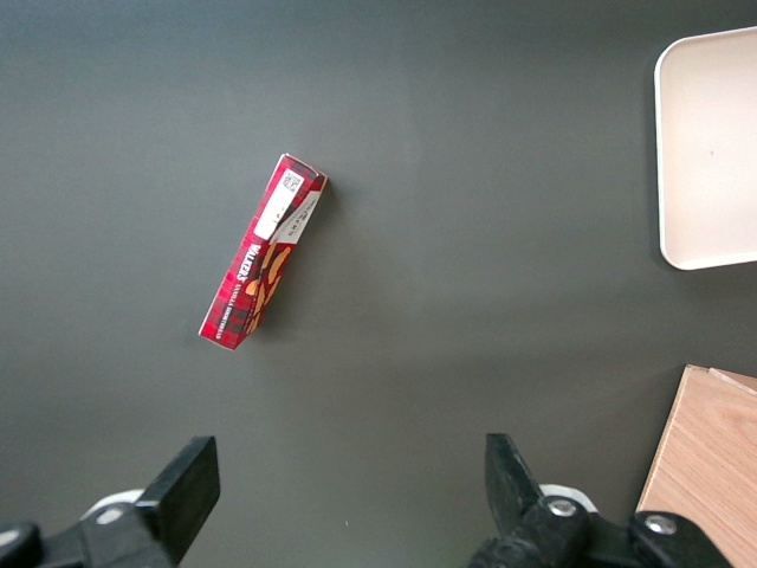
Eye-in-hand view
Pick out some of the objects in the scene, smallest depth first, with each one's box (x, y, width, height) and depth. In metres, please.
red cookie box: [199, 154, 129, 195], 0.452 m
white plastic tray: [655, 27, 102, 243], 0.529 m

